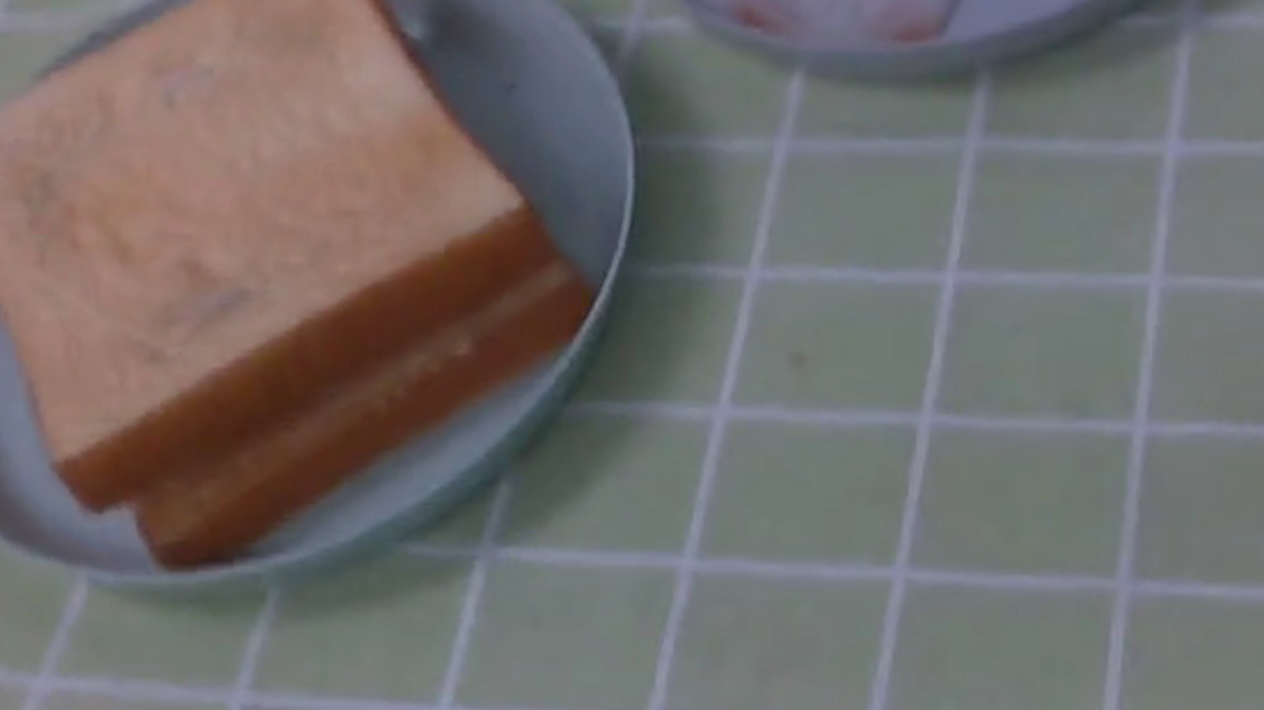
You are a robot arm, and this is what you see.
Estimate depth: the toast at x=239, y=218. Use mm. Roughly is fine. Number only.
476

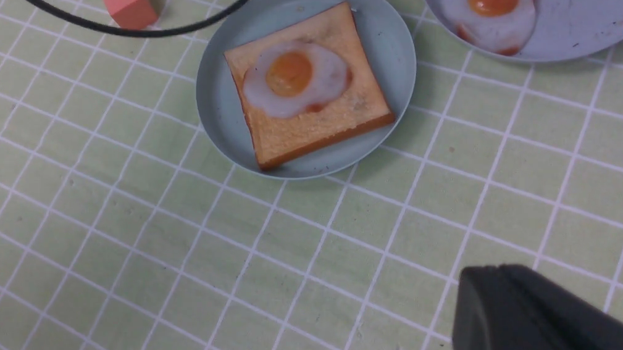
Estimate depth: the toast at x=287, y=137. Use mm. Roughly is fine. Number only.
448

